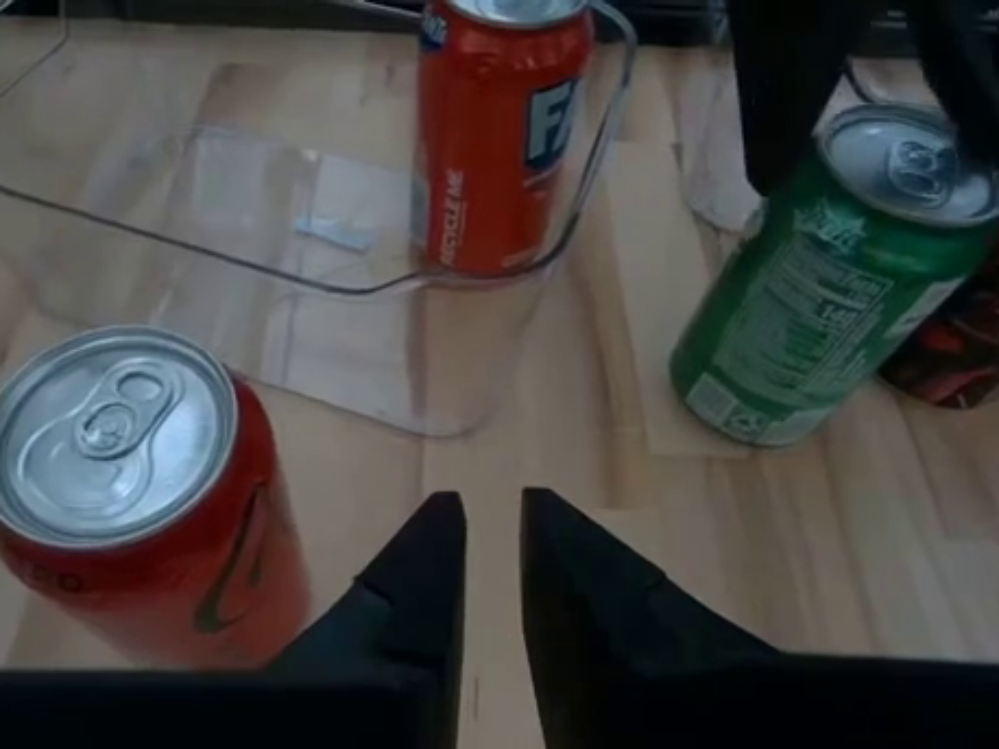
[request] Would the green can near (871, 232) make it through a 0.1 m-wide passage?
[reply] Yes.
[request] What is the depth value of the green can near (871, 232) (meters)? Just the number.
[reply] 0.20
